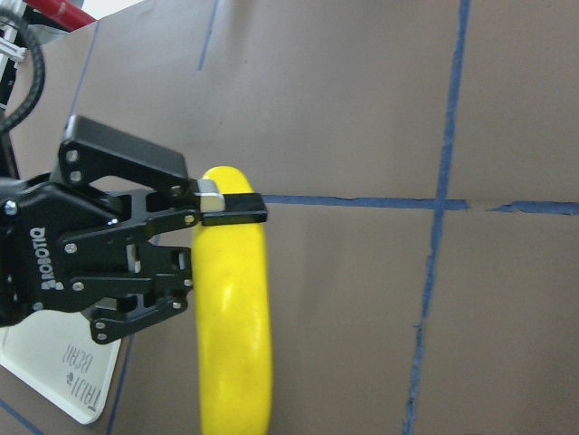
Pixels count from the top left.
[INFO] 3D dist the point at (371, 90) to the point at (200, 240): 29.5 centimetres
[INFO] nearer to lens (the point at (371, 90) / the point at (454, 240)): the point at (454, 240)
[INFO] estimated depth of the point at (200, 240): 25.0 centimetres
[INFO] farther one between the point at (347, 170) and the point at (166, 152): the point at (347, 170)
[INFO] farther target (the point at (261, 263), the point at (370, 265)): the point at (370, 265)
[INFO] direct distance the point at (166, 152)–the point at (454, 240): 25.7 centimetres
